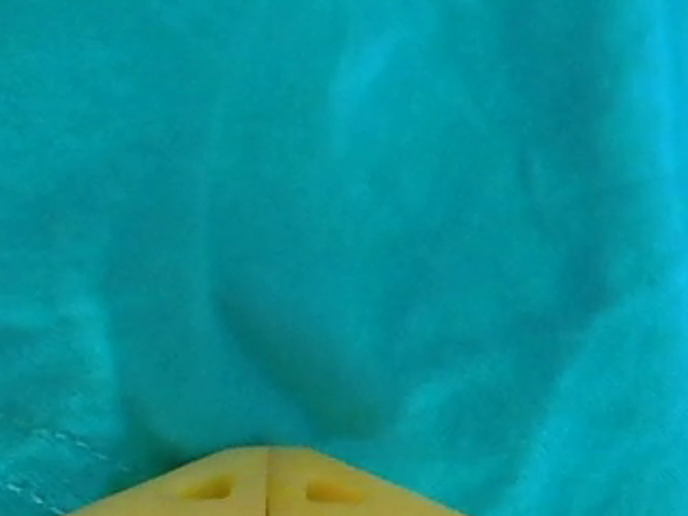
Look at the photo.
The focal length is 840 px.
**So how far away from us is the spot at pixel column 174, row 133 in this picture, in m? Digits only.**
0.090

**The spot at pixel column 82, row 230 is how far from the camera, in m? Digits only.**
0.086

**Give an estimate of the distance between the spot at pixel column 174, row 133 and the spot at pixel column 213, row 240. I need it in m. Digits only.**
0.012

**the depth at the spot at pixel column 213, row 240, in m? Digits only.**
0.092

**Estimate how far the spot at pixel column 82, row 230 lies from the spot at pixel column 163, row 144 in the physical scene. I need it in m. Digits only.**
0.013

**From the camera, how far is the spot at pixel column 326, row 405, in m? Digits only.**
0.097

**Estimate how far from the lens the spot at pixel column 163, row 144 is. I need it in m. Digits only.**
0.090

